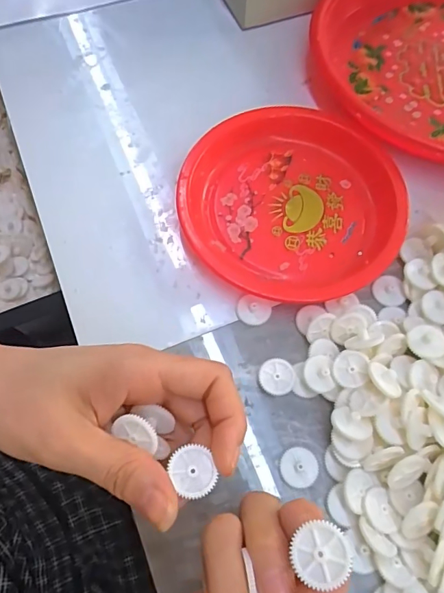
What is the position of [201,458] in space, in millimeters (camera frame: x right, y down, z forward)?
(-9, 70, 193)

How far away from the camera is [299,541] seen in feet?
0.540

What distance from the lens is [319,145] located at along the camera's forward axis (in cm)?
33.2

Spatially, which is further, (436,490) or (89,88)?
(89,88)

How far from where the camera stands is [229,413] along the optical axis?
0.195 m

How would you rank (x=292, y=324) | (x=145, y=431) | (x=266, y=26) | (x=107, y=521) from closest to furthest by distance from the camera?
(x=145, y=431)
(x=292, y=324)
(x=107, y=521)
(x=266, y=26)

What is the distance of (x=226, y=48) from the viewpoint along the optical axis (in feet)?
1.304

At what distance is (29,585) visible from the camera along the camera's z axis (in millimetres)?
276

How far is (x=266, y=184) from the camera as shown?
1.055ft

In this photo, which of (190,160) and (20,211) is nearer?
(190,160)

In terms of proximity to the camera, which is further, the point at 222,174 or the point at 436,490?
the point at 222,174

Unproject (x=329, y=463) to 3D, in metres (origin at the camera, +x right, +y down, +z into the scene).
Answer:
(0.061, 0.094, 0.250)

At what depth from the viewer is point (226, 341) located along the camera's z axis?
0.918 ft

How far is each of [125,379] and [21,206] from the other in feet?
1.141

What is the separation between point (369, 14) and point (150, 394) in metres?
0.367

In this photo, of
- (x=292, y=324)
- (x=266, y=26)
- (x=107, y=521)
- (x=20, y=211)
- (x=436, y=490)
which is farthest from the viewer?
(x=20, y=211)

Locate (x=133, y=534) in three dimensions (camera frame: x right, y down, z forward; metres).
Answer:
(-0.062, 0.166, 0.310)

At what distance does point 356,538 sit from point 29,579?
20.3 centimetres

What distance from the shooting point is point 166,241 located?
0.307 meters

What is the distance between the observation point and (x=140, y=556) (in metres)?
0.308

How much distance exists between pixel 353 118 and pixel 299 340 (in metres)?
0.172

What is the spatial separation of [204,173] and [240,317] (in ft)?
0.353

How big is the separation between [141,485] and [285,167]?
241 millimetres
